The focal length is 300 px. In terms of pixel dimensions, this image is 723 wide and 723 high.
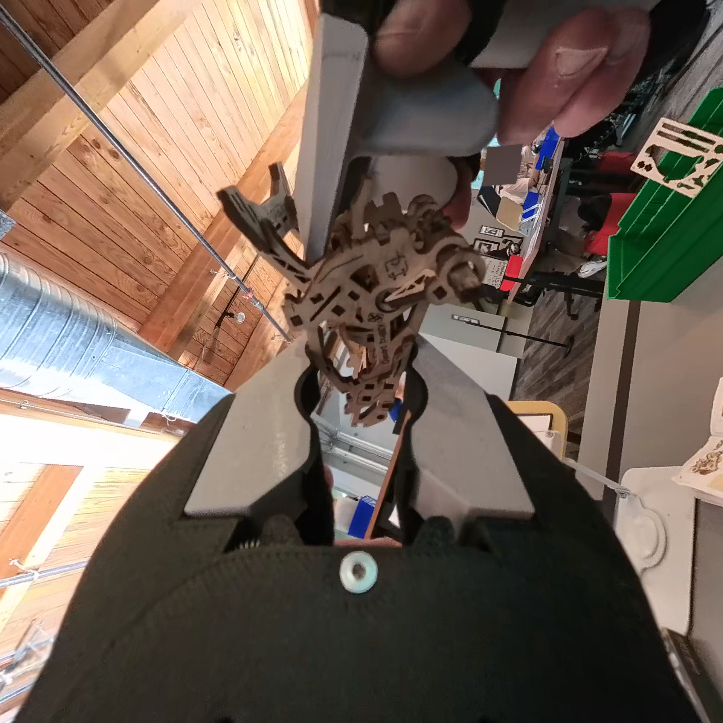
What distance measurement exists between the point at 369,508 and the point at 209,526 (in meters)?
1.955

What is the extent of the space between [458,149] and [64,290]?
5.983 feet

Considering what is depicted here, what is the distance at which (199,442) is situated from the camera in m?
0.077

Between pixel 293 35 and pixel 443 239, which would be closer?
pixel 443 239

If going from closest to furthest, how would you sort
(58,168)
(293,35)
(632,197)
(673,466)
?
(673,466) → (58,168) → (632,197) → (293,35)

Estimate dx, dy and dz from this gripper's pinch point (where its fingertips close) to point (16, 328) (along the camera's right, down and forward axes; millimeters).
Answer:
(-1301, -110, 990)

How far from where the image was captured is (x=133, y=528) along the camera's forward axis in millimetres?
59

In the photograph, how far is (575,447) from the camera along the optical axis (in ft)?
7.613

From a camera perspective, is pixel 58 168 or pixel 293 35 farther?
pixel 293 35

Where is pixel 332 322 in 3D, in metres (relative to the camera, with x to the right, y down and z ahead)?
(-0.010, -0.014, 0.104)

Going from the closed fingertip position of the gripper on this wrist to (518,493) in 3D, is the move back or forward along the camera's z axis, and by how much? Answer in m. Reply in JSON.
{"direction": "back", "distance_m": 0.087}

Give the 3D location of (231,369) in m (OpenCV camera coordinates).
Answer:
(-1.567, 0.093, 3.653)

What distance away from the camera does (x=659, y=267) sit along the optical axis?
54.7cm

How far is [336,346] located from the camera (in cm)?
11.8

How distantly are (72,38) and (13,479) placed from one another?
266.4 cm

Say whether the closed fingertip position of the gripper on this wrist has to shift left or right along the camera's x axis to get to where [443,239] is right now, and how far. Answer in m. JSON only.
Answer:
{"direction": "right", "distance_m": 0.024}

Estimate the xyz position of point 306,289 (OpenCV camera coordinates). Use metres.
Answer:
(-0.018, -0.024, 0.099)

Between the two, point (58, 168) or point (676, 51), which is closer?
point (676, 51)

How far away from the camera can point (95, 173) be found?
1.923 meters

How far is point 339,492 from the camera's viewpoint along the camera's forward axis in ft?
13.548

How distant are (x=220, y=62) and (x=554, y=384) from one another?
4212 millimetres

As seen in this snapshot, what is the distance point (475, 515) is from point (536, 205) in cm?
330.0

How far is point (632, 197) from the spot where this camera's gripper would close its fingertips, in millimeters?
3303

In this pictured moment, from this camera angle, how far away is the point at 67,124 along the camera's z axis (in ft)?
4.823

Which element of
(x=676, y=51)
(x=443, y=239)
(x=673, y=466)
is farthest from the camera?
(x=673, y=466)

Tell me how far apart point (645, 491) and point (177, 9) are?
3.010 meters

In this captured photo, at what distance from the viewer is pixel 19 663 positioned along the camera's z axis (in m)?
2.172
